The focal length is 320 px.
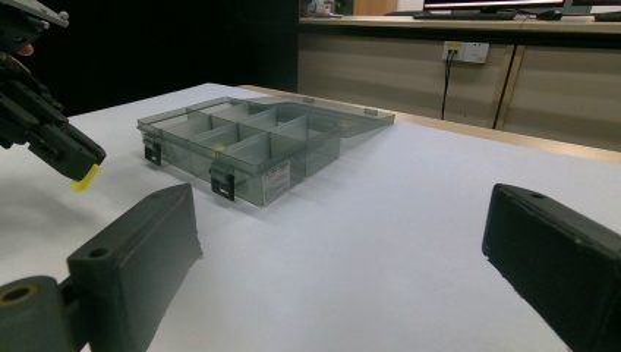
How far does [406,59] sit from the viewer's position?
4.815 feet

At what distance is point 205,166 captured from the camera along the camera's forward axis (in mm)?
297

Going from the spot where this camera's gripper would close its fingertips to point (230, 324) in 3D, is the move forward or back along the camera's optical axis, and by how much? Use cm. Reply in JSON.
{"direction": "forward", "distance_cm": 6.3}

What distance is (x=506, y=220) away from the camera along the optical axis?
3.44 inches

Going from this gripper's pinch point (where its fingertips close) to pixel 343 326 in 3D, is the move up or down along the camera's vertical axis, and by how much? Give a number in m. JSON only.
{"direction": "down", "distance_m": 0.076}

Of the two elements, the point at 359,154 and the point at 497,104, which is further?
the point at 497,104

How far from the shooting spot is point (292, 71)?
1456mm

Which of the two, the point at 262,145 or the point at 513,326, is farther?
the point at 262,145

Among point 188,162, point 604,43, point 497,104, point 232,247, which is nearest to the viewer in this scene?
point 232,247

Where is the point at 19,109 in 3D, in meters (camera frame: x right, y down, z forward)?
(-0.200, -0.046, 0.218)

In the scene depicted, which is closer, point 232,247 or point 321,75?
point 232,247

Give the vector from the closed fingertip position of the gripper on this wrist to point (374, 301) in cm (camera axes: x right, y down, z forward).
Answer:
(2.9, 6.8, 7.5)

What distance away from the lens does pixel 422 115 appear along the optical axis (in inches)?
60.27

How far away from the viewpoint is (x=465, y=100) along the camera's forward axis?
1412mm

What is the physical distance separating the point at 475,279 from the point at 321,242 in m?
0.103

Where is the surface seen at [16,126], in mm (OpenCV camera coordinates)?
(-200, -33, 215)

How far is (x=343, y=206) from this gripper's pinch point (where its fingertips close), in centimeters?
16.5

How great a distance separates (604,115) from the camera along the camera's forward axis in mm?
1170

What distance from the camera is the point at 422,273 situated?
20.6cm

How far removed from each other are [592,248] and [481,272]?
0.159 meters

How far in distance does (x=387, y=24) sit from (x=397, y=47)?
0.122 metres

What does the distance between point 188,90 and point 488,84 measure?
1234 millimetres

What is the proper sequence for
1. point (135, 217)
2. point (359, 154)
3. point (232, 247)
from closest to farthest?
1. point (135, 217)
2. point (232, 247)
3. point (359, 154)

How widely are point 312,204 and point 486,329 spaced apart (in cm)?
15.3

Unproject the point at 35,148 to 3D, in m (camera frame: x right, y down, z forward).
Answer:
(-0.191, -0.019, 0.220)

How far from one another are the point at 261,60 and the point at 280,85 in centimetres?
16.4

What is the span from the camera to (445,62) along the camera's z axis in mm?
1383
